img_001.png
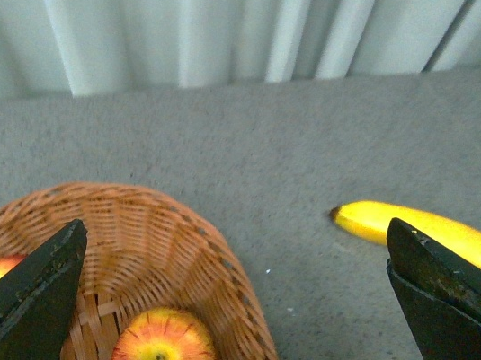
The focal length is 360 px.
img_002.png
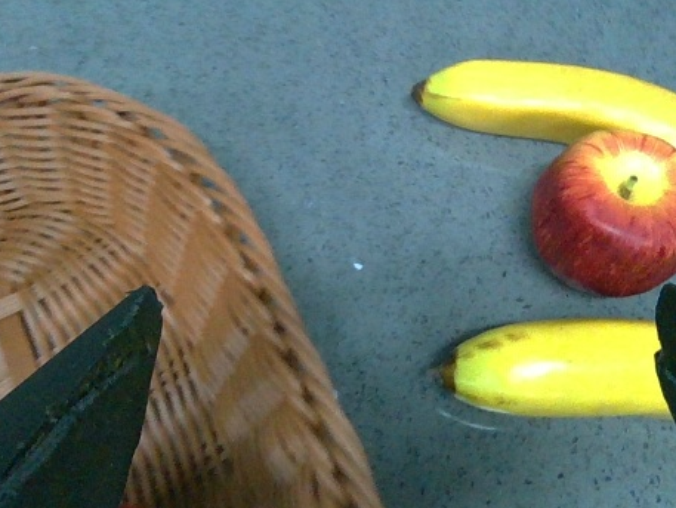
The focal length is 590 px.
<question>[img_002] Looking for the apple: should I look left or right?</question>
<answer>right</answer>
